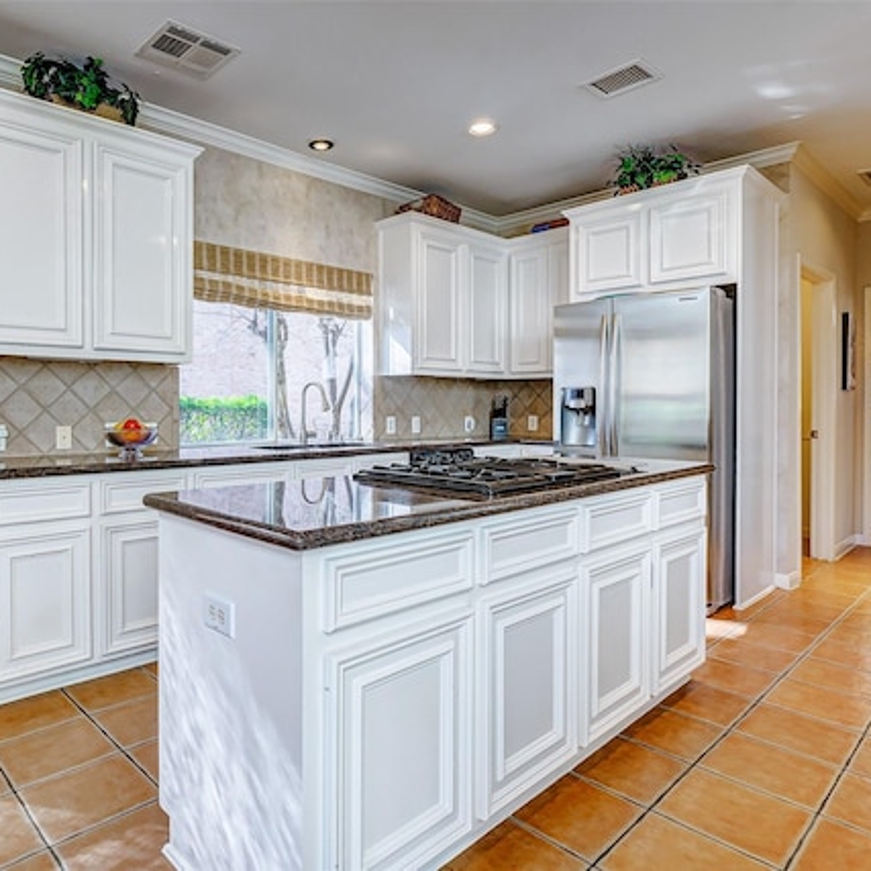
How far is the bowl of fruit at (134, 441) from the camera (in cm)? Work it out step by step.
Opposite edges: (104, 433), (158, 433)
Real size ≈ 24.7 cm
Size in the image = 158 - 104 = 54 px
Focal length ≈ 670 px
Distance from the camera = focal length * real size / size in the image = 670 * 24.7 / 54 = 306.5 cm
